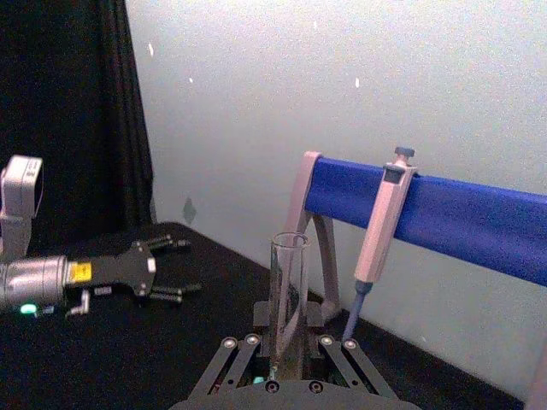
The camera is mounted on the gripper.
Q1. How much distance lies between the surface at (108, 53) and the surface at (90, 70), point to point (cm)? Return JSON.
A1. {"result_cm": 6.8}

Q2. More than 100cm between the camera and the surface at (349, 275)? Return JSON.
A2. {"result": false}

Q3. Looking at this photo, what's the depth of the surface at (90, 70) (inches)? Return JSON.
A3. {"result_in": 34.9}

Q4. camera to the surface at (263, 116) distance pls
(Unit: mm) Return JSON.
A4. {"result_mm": 624}

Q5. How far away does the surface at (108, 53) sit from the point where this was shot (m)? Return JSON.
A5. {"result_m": 0.898}

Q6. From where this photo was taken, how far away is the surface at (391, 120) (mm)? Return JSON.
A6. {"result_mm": 448}

